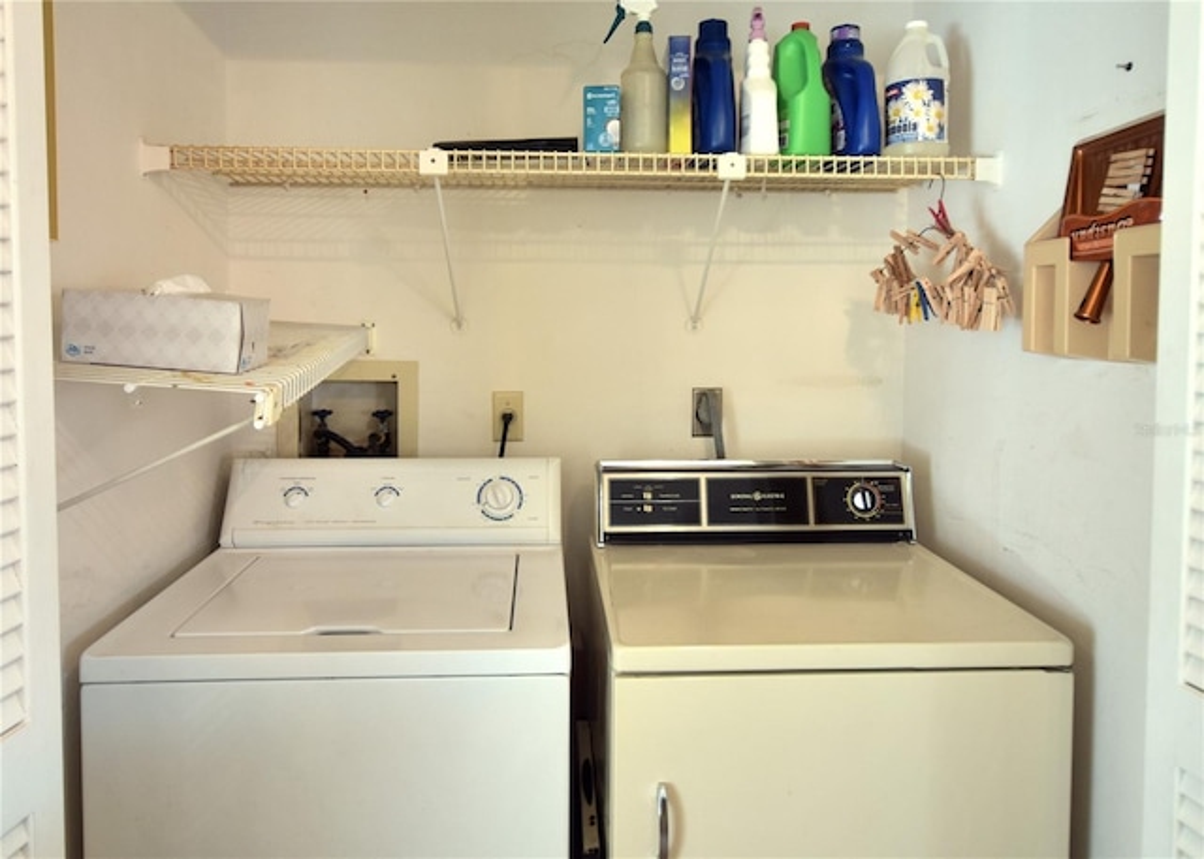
Need to know if the blue detergent bottle at (713,89) is further from the camera than the shelf support rod at (151,465).
Yes

Tell me which of the point at (2,373) and the cleaning product bottle at (917,94) sits nearer to the lens.
The point at (2,373)

Which is nearer to the camera, would you say: the point at (93,585) or the point at (719,425)?
The point at (93,585)

From this vantage point, how far off is the point at (482,343)?
2.58 meters

I need the actual distance from the cleaning product bottle at (917,94) to the shelf support rod at (151,465), not the on-screen one.
1.40 meters

